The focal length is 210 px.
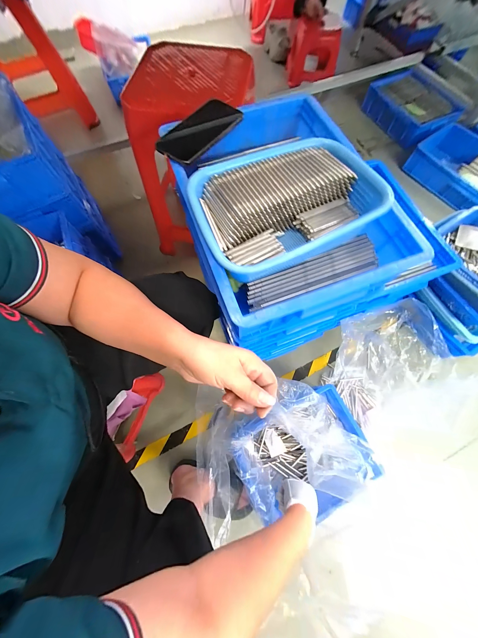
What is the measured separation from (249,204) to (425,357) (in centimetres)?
79.7

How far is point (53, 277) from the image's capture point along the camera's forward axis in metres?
0.27

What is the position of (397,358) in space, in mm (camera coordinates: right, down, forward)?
(550, 138, 729)

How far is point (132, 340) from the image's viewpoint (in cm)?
26.7

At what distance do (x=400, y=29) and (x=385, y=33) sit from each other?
0.295 feet

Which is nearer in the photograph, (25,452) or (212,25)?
(25,452)

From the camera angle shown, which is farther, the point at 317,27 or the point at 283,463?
the point at 317,27

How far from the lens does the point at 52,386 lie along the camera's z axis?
21.6 centimetres

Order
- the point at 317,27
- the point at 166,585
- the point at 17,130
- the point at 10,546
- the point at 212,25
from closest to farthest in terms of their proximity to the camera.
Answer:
1. the point at 10,546
2. the point at 166,585
3. the point at 17,130
4. the point at 317,27
5. the point at 212,25

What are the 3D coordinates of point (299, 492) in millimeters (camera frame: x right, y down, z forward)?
(121, 347, 421)

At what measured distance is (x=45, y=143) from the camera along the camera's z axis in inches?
24.19

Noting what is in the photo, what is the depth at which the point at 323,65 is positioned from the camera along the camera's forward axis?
4.588 ft

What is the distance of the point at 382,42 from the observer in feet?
5.08

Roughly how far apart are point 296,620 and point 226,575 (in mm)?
311

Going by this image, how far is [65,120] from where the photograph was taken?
0.99 meters

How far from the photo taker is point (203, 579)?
0.24 metres

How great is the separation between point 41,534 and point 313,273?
1.356 ft

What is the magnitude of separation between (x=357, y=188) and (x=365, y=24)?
7.519ft

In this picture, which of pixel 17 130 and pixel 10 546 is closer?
pixel 10 546

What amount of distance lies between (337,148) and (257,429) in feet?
2.12

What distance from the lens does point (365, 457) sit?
392 mm

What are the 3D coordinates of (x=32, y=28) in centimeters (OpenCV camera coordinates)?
(-74.3, -104.1, 75.5)

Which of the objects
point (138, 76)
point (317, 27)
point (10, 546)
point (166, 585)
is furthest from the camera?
point (317, 27)
